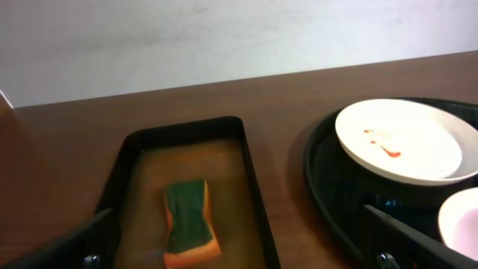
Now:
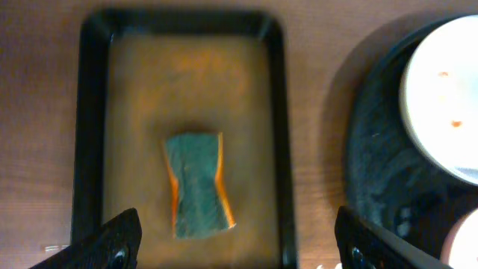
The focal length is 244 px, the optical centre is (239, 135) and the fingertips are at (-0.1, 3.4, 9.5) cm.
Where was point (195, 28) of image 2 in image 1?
[191, 139]
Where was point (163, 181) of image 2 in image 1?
[162, 226]
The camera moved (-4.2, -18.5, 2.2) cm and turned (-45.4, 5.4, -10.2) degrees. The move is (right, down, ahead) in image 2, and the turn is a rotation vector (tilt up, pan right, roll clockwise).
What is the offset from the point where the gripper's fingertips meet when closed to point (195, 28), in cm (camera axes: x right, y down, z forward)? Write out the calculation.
Same point in image 1: (191, 139)
Lens distortion: small
Corrected for the turn = (191, 139) rotated by (45.4, -5.4, 10.2) degrees = (162, -126)
Parallax in y = -126 - 28 = -154 px
Pixels from centre = -126 - 135 = -261 px
Depth = (focal length · move down - pixels from centre · move ahead) / parallax = (244 · (-18.5) - (-261) · 2.2) / (-154) = (-4514 - (-574.2)) / (-154) = -3939.8 / (-154) = 25.6 cm
Right of the camera = (x - centre x) · depth / focal length = (195 - 239) · 25.6 / 244 = -4.6 cm
Down from the camera = (y - centre y) · depth / focal length = (28 - 135) · 25.6 / 244 = -11.2 cm
Offset = (right, down, depth) - fingertips = (-4.6, -11.2, 25.6) - (-0.1, 3.4, 9.5) = (-4.5, -14.6, 16.1) cm
Between the fingers? no
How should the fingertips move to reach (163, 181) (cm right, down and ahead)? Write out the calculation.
Same point in image 1: (162, 226)
Lens distortion: small
Corrected for the turn = (162, 226) rotated by (45.4, -5.4, 10.2) degrees = (132, 2)
Parallax in y = 2 - 181 = -179 px
Pixels from centre = 2 - 135 = -133 px
Depth = (focal length · move down - pixels from centre · move ahead) / parallax = (244 · (-18.5) - (-133) · 2.2) / (-179) = (-4514 - (-292.6)) / (-179) = -4221.4 / (-179) = 23.6 cm
Right of the camera ≈ -7.5 cm
Down from the camera ≈ 4.5 cm
Offset = (right, down, depth) - fingertips = (-7.5, 4.5, 23.6) - (-0.1, 3.4, 9.5) = (-7.4, 1.1, 14.1) cm
Between the fingers? no
